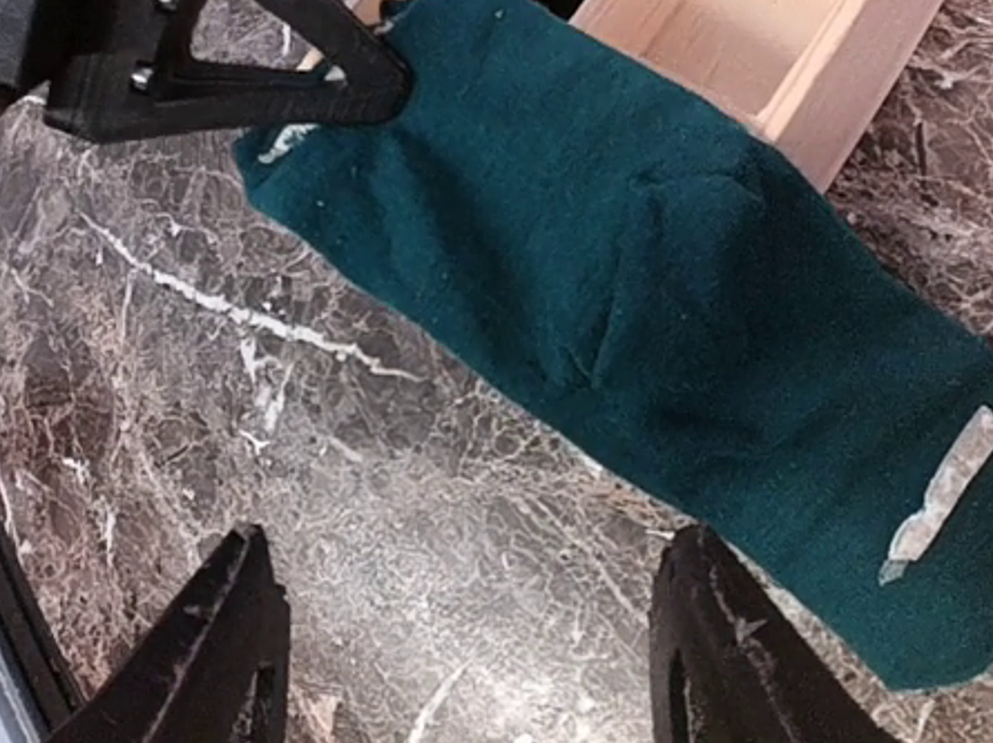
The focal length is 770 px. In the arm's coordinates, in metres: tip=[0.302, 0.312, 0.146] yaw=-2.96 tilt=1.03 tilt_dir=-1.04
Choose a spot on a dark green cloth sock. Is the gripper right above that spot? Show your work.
Dark green cloth sock: at (587, 233)
Going straight down, the gripper lands at: (721, 557)
Error right in the picture ≈ -0.010 m
Error up in the picture ≈ 0.071 m
Picture right, in the arm's axes = (cos(yaw), sin(yaw)) = (cos(-2.96), sin(-2.96)) = (-0.984, -0.181)
Picture up, in the arm's axes = (-sin(yaw), cos(yaw)) = (0.181, -0.984)
Move = error right * picture right + error up * picture up = -0.010 * (-0.984, -0.181) + 0.071 * (0.181, -0.984) = (0.023, -0.068) m
Goal = tip + move = (0.302, 0.312) + (0.023, -0.068) = (0.325, 0.244) m
Distance to move = sqrt(0.023^2 + (-0.068)^2) = 0.072 m
Lined up (within 0.02 m)? 0.072 >= 0.02, so no
